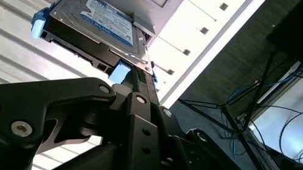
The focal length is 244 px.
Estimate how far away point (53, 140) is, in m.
0.104
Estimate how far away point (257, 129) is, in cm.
131.5
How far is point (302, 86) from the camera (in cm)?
118.1
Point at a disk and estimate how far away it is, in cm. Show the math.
Position in the image: (100, 21)
Edge pixels: (53, 8), (149, 60)
Size in pixels = √((149 - 53)² + (60 - 8)²) = 109 px
Actual size ≈ 9.7 cm
Distance = focal length × actual size / size in pixels = 244 × 9.7 / 109 = 21.7 cm
